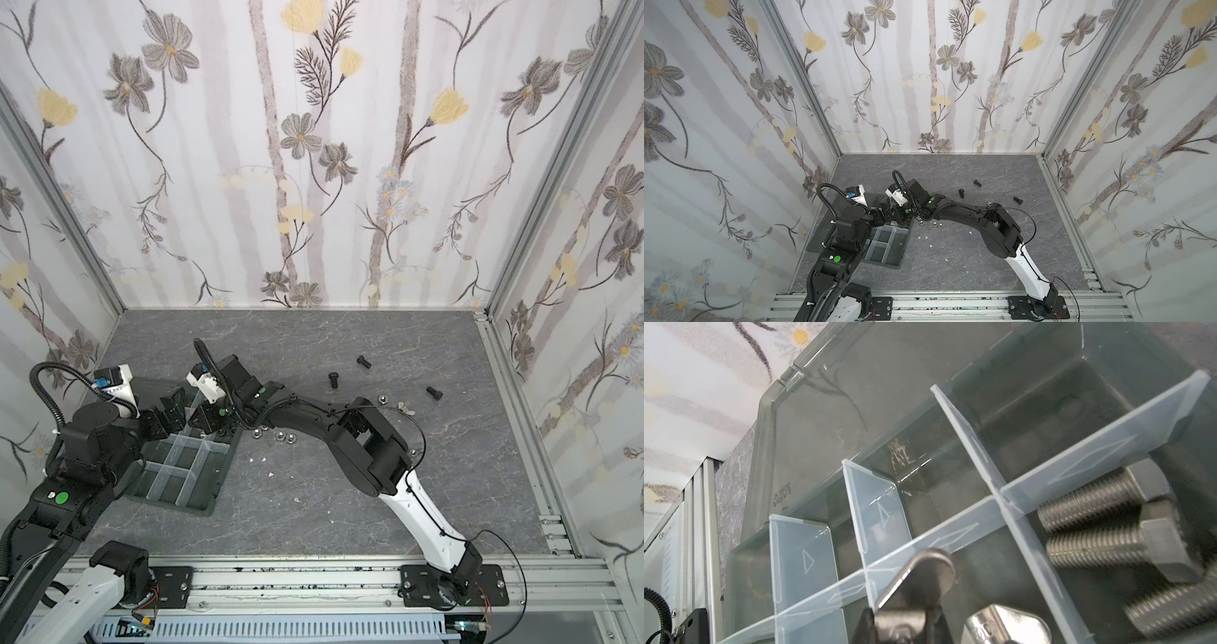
<question>how far sideways is the wing nut at x=927, y=569 from the tool tip</question>
<answer>0.4 inches to the right</answer>
<question>Looking at the wrist feed, should the fingers be moved up or down to point at the wing nut at x=927, y=569?</question>
<answer>Up</answer>
